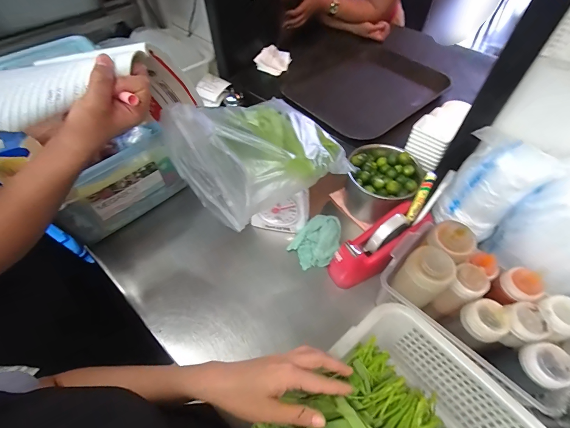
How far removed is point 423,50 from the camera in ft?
3.310

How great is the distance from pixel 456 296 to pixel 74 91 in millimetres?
569

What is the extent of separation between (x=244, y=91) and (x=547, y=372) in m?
0.885

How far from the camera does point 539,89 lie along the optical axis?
0.425m

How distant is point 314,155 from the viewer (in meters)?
0.457

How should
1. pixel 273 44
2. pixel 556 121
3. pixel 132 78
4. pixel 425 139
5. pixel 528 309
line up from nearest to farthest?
pixel 132 78, pixel 528 309, pixel 556 121, pixel 425 139, pixel 273 44

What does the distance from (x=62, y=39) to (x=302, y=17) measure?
0.727 meters

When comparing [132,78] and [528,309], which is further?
[528,309]

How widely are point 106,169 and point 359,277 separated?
19.92 inches

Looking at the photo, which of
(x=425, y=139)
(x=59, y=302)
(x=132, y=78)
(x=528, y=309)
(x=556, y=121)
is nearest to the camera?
(x=132, y=78)

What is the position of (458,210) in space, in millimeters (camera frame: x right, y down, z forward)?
(295, -6, 492)

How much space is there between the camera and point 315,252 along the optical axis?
0.582m

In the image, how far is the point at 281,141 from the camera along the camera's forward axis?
0.468m

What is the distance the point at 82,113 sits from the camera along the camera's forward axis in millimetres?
337

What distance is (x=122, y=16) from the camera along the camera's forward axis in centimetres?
89.5

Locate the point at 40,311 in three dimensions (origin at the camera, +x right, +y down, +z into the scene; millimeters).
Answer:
(-643, 257, 756)

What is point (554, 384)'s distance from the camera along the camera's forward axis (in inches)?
13.70

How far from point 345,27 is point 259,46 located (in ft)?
1.156

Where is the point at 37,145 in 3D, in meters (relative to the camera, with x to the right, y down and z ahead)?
(-0.322, -0.089, 0.373)

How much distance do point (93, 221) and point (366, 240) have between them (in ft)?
1.768

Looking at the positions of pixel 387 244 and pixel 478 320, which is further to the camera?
pixel 387 244

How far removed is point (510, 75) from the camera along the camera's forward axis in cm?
43.4

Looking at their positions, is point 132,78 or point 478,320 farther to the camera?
point 478,320
